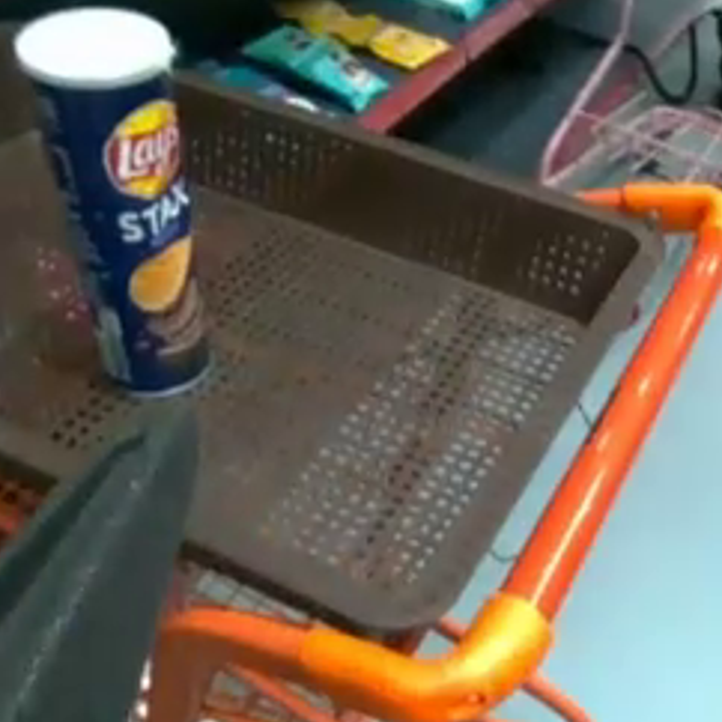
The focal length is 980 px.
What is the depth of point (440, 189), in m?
0.680
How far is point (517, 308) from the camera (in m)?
0.697
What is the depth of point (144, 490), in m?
0.103
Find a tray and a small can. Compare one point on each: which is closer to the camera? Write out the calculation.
Tray: at (416, 287), depth: about 69.9 cm
Small can: at (90, 52), depth: about 45.8 cm
Depths: 45.8 < 69.9
Closer to the camera: small can
